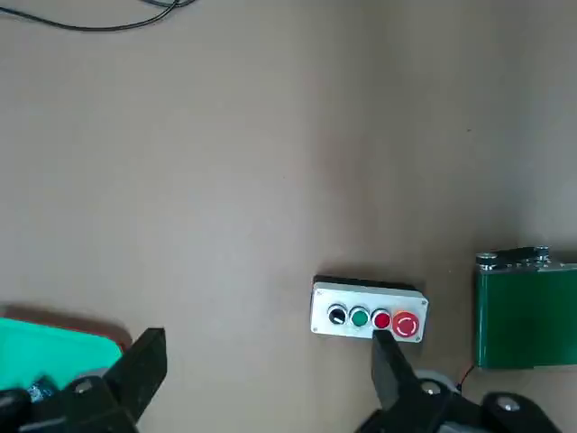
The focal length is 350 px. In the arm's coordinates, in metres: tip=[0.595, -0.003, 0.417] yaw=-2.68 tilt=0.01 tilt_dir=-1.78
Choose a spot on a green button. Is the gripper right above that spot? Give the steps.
Green button: at (359, 319)
Where the gripper would land: (287, 222)
Gap right in the image: about 0.107 m
Gap up in the image: about -0.136 m
Image right, in the arm's axes = (cos(yaw), sin(yaw)) = (cos(-2.68), sin(-2.68)) = (-0.895, -0.445)
Image up, in the arm's axes = (-sin(yaw), cos(yaw)) = (0.445, -0.895)
Move = gap right * image right + gap up * image up = 0.107 * (-0.895, -0.445) + (-0.136) * (0.445, -0.895) = (-0.156, 0.074) m
New position = tip + move = (0.595, -0.003) + (-0.156, 0.074) = (0.439, 0.071) m
Length of the move = sqrt((-0.156)^2 + 0.074^2) = 0.173 m
Lined up (within 0.02 m)? 0.173 >= 0.02, so no
